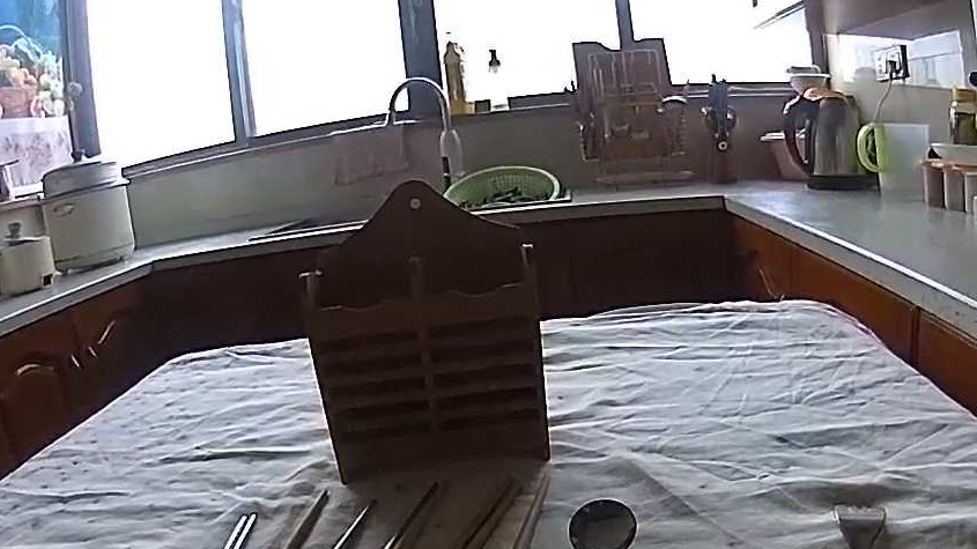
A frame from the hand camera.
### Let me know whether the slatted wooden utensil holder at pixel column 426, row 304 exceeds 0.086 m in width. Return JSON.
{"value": true}

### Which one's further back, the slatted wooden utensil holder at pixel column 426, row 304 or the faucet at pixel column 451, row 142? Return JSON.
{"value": "faucet"}

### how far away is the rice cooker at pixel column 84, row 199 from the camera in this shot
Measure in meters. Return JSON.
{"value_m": 1.67}

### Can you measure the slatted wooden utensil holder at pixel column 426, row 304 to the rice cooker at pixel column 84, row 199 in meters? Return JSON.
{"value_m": 1.71}

